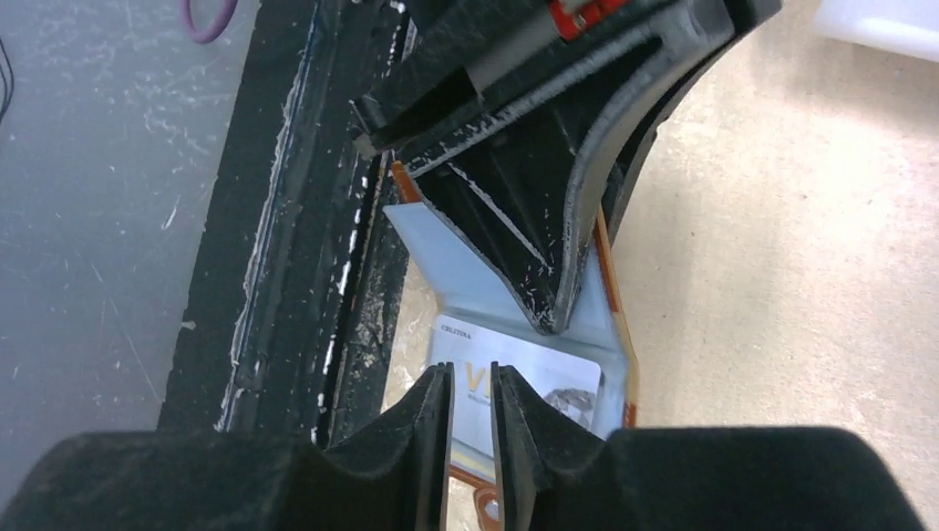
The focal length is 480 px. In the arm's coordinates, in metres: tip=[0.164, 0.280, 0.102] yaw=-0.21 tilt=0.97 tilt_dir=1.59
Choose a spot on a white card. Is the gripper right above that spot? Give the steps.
White card: pixel (561, 375)
Spot straight below the gripper: (532, 346)
Error right in the image ≈ 0.020 m
Error up in the image ≈ -0.009 m
Image right, in the arm's axes = (cos(yaw), sin(yaw)) = (cos(-0.21), sin(-0.21)) = (0.978, -0.208)
Image up, in the arm's axes = (-sin(yaw), cos(yaw)) = (0.208, 0.978)
Move = error right · image right + error up · image up = 0.020 · (0.978, -0.208) + (-0.009) · (0.208, 0.978) = (0.018, -0.013) m
New position = tip + move = (0.164, 0.280) + (0.018, -0.013) = (0.182, 0.267) m
Distance to move = √(0.018² + (-0.013)²) = 0.022 m
Lined up (within 0.02 m)? 0.022 ≥ 0.02, so no
